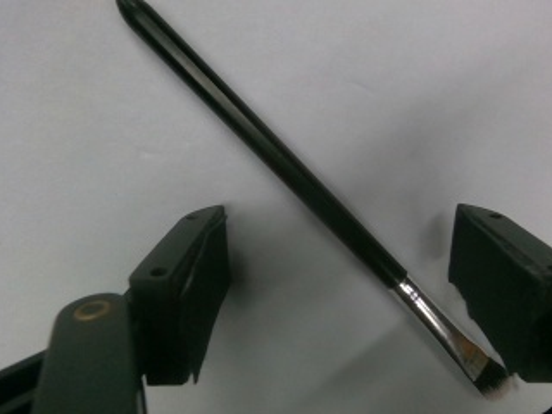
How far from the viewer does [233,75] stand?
10.2 centimetres

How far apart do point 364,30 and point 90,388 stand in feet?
0.331

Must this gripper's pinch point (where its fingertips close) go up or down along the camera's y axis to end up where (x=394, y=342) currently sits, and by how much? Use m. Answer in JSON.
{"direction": "down", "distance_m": 0.035}

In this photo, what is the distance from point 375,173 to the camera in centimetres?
10.7

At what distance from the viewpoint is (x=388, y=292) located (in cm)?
11.2

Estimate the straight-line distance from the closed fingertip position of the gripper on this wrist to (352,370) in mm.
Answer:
44

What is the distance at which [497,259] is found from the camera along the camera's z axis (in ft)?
0.234

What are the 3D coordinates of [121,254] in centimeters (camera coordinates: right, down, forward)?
(-4.3, 1.3, 10.8)

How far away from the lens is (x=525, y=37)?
4.04 inches

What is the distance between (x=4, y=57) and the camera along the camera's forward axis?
0.326 feet

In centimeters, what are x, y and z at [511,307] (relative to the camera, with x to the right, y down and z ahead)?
(4.5, 1.9, 6.8)

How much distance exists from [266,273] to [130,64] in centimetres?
6.7

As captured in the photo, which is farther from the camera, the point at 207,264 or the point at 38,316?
the point at 38,316

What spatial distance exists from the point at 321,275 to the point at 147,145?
2.40 inches

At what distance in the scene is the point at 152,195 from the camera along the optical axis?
0.106 metres

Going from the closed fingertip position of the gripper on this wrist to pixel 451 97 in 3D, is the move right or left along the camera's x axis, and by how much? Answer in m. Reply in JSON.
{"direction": "right", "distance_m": 0.032}

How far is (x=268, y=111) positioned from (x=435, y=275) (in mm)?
70

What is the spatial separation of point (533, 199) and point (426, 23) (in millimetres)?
62

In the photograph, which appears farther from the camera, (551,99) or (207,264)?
(551,99)

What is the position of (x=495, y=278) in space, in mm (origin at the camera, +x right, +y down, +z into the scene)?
(44, 14, 72)

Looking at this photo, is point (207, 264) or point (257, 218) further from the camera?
point (257, 218)

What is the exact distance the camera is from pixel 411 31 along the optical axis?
0.333 feet

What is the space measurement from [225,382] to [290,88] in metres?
0.089

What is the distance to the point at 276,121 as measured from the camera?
0.341 feet

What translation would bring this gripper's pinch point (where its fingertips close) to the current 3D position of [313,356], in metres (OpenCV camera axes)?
(-0.007, 0.038, 0.002)
